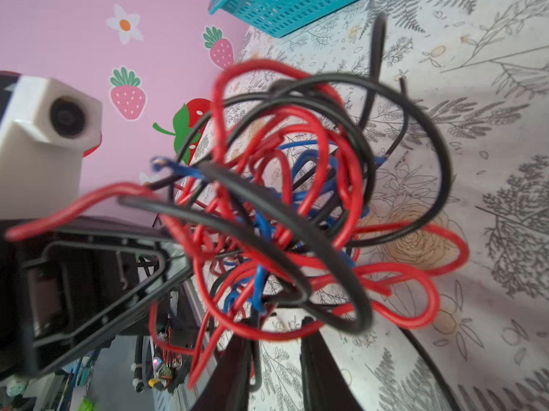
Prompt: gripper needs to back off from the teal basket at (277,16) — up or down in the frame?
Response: down

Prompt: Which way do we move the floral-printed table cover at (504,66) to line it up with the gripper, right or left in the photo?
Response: left

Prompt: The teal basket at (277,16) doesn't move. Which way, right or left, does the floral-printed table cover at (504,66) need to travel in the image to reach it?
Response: left

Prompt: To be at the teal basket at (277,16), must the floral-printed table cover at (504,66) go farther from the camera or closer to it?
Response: farther

